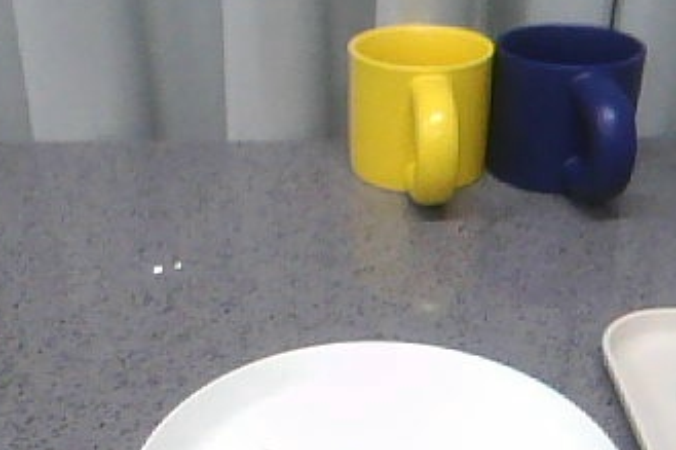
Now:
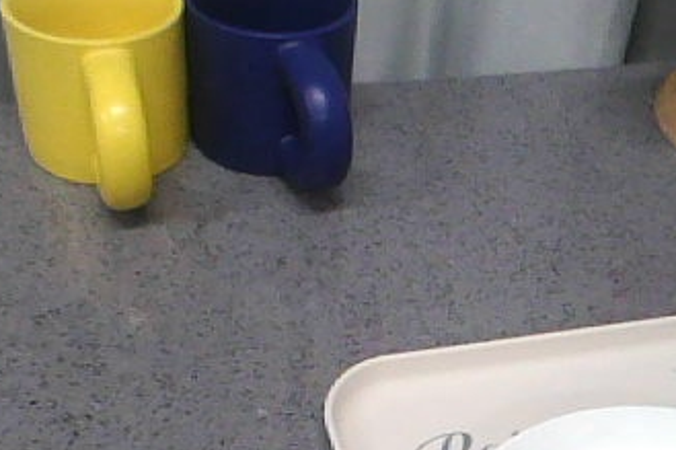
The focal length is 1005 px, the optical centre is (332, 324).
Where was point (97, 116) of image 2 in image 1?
[419, 122]
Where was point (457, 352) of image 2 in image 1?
out of view
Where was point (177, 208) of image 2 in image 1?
[473, 211]
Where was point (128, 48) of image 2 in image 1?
[448, 75]
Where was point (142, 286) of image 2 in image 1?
[442, 259]
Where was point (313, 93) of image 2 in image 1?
[603, 112]
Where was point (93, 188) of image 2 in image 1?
[404, 193]
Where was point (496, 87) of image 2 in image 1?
out of view
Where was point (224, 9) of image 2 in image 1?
[526, 59]
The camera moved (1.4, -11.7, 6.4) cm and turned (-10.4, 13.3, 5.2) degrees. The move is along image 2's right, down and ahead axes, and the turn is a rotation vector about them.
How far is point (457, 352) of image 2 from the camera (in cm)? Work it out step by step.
In image 1: out of view, so can't triangulate
Estimated depth ≈ 42.6 cm
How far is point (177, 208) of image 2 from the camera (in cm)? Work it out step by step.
In image 1: (473, 211)
Lens distortion: small
Without the rotation = (473, 211) rotated by (10.4, -13.3, -5.2) degrees = (219, 19)
Disparity in y = 19 − 208 = -189 px
Pixels from centre = 19 − 324 = -305 px
Depth = (focal length × move down − pixels from centre × move ahead) / disparity = (1005 × (-11.7) − (-305) × 6.4) / (-189) = (-11758.5 − (-1952)) / (-189) = -9806.5 / (-189) = 51.9 cm
